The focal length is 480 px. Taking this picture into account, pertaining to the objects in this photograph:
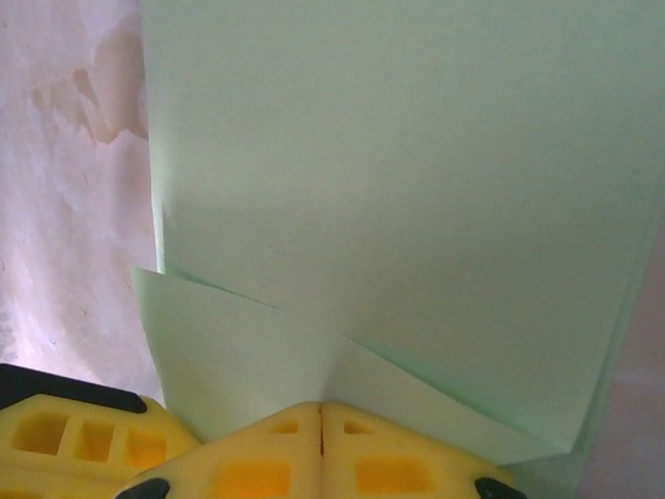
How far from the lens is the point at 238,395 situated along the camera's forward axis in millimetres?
110

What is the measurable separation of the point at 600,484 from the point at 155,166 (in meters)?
0.107

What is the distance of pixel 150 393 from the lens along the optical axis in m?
0.147

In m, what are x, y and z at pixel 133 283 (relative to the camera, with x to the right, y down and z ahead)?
(-0.056, 0.010, 0.133)

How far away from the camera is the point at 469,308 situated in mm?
69

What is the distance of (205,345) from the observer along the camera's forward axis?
0.374 feet

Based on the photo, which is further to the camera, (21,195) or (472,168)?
(21,195)

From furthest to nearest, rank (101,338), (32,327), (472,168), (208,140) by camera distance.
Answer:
(32,327) → (101,338) → (208,140) → (472,168)

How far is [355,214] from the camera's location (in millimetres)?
78

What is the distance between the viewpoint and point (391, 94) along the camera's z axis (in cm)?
6.9

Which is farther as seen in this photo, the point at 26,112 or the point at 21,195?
the point at 21,195

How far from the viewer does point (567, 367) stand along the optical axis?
0.202 ft

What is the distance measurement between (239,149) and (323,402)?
5.1 cm

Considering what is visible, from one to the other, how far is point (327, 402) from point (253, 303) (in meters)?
0.025

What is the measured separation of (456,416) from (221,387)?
2.41 inches

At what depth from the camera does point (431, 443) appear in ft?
0.244

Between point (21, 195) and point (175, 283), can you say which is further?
point (21, 195)

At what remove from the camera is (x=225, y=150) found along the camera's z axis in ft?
0.315

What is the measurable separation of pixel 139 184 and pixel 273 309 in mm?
54

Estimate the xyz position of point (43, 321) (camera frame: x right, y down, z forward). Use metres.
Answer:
(-0.127, 0.032, 0.205)

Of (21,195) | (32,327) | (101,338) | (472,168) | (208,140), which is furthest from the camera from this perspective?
(32,327)

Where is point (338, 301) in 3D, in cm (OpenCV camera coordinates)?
(0.1, 0.9, 8.5)

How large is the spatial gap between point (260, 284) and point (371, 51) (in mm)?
50
